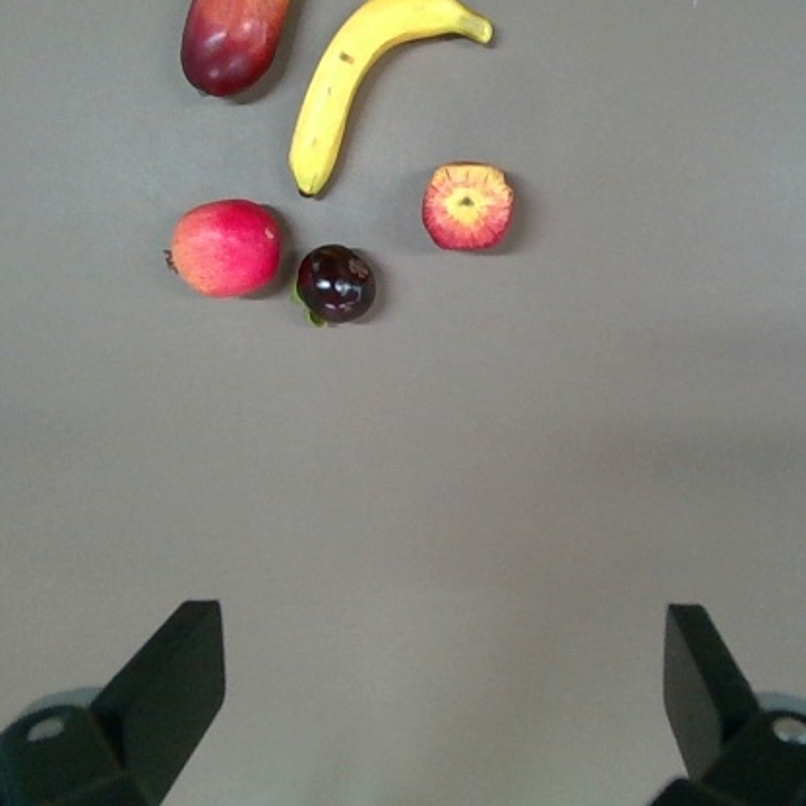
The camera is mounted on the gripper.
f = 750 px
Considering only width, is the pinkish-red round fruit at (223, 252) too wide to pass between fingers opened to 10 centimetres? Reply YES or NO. NO.
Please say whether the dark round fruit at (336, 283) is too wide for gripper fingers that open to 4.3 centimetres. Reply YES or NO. YES.
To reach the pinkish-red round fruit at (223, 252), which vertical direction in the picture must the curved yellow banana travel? Down.
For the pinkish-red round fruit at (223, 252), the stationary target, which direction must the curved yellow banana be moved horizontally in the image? Left.
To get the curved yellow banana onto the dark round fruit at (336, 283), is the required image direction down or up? Down.
